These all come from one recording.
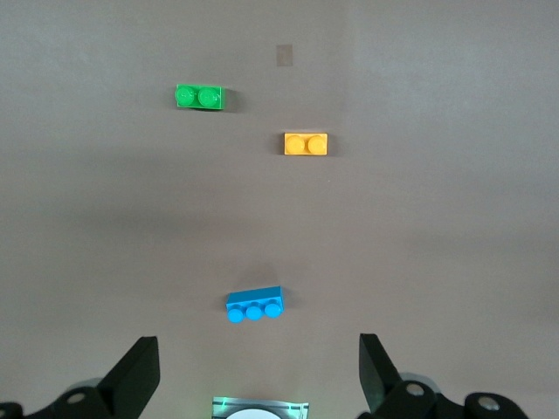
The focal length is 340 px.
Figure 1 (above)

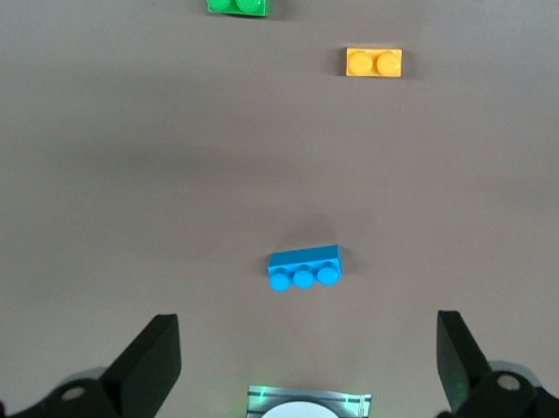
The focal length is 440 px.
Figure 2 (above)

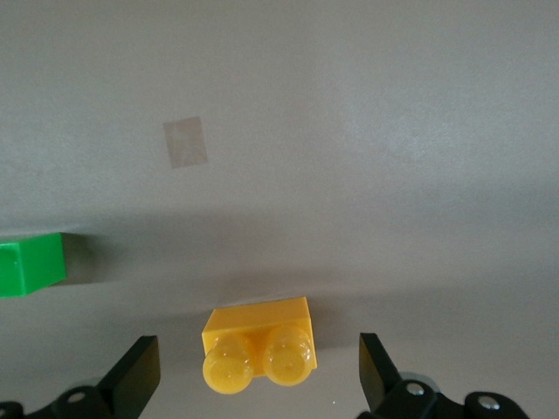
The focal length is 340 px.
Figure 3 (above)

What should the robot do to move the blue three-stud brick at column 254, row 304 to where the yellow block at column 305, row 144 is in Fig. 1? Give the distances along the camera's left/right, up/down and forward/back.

Right: 8.2 centimeters; up: 25.6 centimeters; back: 7.8 centimeters.

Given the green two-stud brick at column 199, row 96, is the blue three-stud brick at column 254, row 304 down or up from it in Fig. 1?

Down.

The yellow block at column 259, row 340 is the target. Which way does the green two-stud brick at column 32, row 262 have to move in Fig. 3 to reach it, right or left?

Right.

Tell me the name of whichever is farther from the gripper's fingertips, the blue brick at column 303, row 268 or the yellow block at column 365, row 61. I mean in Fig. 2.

The blue brick.

